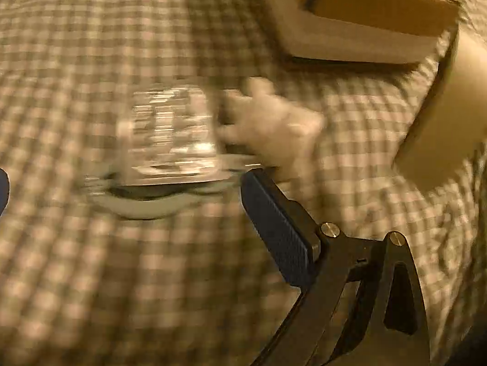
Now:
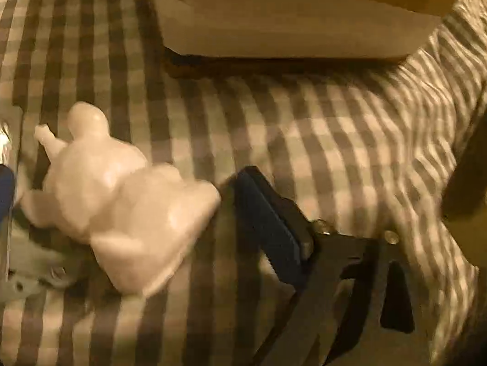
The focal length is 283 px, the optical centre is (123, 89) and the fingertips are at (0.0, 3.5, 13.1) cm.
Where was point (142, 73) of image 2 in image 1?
[269, 67]
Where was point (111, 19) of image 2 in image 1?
[246, 34]
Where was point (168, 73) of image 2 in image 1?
[283, 67]
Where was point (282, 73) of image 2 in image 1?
[342, 70]
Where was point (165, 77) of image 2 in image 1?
[282, 70]
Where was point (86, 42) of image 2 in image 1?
[233, 46]
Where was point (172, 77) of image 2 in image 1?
[285, 70]
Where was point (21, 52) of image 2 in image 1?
[191, 49]
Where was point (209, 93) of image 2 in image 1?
[305, 79]
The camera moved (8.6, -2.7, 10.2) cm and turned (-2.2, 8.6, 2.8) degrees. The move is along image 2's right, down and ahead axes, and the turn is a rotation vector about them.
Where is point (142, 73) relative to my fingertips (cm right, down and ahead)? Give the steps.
Same point in image 1: (269, 67)
Lens distortion: too large to triangulate
Depth ≈ 14.8 cm
Right of the camera = (x - centre x) × depth / focal length = (142 - 123) × 14.8 / 283 = 1.0 cm
Down from the camera = (y - centre y) × depth / focal length = (73 - 89) × 14.8 / 283 = -0.8 cm
Offset = (right, down, depth) - fingertips = (1.0, -0.8, 14.8) - (0.0, 3.5, 13.1) = (1.0, -4.3, 1.7) cm
Is that point where the fingertips would close? no
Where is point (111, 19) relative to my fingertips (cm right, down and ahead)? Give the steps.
Same point in image 1: (246, 34)
Lens distortion: too large to triangulate
Depth ≈ 17.4 cm
Right of the camera = (x - centre x) × depth / focal length = (111 - 123) × 17.4 / 283 = -0.7 cm
Down from the camera = (y - centre y) × depth / focal length = (19 - 89) × 17.4 / 283 = -4.3 cm
Offset = (right, down, depth) - fingertips = (-0.7, -4.3, 17.4) - (0.0, 3.5, 13.1) = (-0.7, -7.8, 4.3) cm
Is that point where the fingertips would close? no
